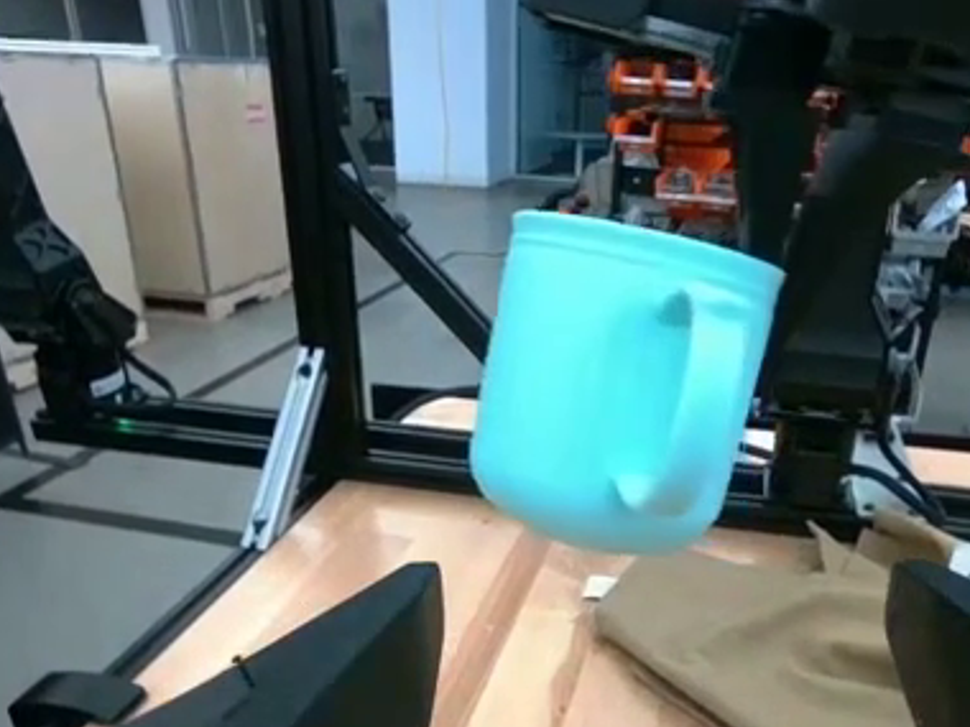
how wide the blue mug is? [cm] roughly 7.9 cm
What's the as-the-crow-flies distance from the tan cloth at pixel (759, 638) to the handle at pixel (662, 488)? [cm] roughly 26.7 cm
